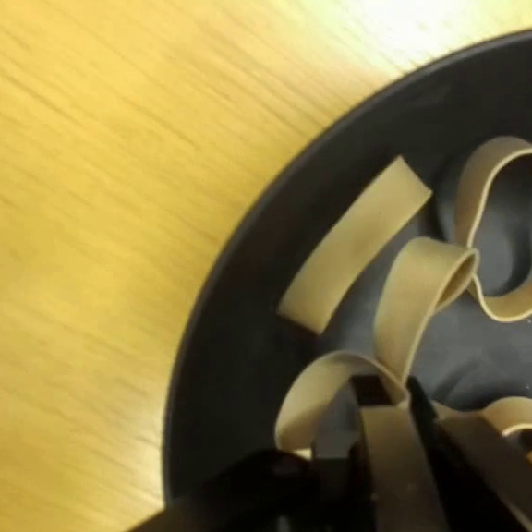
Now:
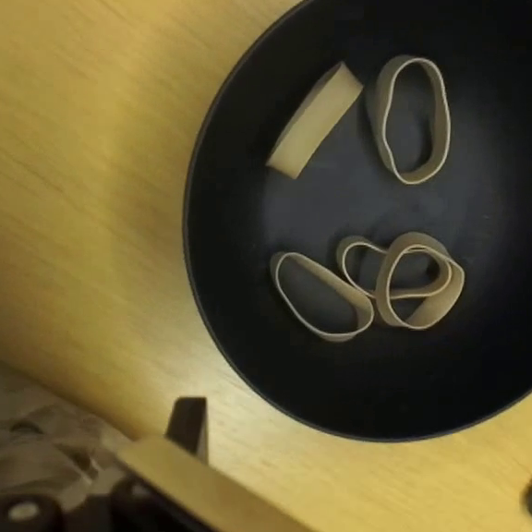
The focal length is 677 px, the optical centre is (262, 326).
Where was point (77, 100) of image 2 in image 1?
out of view
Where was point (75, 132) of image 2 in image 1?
out of view
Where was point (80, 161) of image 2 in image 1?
[8, 323]
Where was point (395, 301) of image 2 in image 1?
hidden
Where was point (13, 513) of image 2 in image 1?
on the gripper
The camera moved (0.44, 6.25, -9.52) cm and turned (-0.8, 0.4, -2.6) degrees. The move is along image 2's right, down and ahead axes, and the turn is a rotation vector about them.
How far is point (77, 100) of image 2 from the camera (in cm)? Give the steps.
In image 1: out of view, so can't triangulate
Estimated depth ~ 27.6 cm
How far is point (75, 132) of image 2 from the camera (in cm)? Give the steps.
In image 1: out of view, so can't triangulate
Estimated depth ~ 28.0 cm
